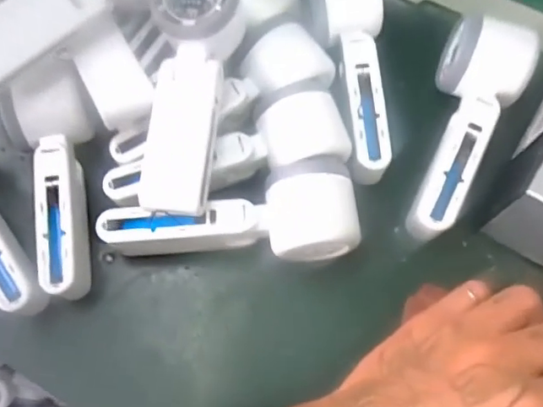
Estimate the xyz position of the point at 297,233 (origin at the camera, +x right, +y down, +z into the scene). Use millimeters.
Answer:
(17, 19, 338)

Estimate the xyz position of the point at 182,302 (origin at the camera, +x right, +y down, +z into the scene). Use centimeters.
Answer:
(-6.2, 6.9, 36.3)

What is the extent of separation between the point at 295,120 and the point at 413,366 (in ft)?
0.58

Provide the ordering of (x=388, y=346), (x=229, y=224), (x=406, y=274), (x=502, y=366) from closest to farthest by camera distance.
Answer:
1. (x=502, y=366)
2. (x=388, y=346)
3. (x=229, y=224)
4. (x=406, y=274)

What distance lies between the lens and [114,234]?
0.34 metres

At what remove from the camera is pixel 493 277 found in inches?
14.33

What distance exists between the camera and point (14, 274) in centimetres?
31.6

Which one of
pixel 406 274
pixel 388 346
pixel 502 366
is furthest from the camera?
pixel 406 274

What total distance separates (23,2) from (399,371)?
0.31 meters

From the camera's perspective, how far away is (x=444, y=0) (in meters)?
0.43

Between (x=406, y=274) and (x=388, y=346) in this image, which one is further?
(x=406, y=274)

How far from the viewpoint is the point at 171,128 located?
1.078 feet

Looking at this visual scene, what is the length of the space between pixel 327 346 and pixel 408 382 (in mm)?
107

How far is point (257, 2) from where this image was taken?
1.266ft

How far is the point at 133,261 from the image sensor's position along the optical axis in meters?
0.37

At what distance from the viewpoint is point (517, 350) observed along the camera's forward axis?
25.7 centimetres

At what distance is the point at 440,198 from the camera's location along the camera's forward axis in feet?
1.13

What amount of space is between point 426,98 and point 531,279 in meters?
0.15

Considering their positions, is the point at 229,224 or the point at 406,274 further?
the point at 406,274

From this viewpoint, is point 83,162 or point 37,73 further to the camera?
point 83,162

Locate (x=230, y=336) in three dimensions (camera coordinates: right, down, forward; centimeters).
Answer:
(-2.9, 9.1, 36.0)

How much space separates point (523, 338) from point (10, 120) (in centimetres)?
33.2

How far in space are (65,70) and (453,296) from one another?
285mm
